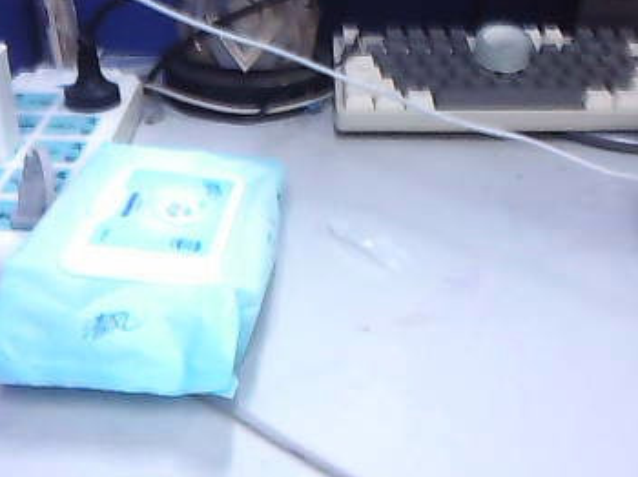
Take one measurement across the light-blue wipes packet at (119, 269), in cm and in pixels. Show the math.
Physical size ≈ 11.9 cm
Endpoints: (10, 258), (268, 284)
Apparent size = √((268 − 10)² + (284 − 258)²) = 259 px
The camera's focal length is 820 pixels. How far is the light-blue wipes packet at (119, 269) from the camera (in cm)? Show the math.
Distance = focal length × physical size ÷ apparent size = 820 × 11.9 ÷ 259 = 37.7 cm
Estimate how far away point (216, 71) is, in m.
0.684
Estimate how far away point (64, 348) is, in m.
0.355
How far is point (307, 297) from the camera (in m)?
0.464
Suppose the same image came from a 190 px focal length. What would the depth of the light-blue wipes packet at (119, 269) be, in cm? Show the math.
Distance = focal length × physical size ÷ apparent size = 190 × 11.9 ÷ 259 = 8.7 cm
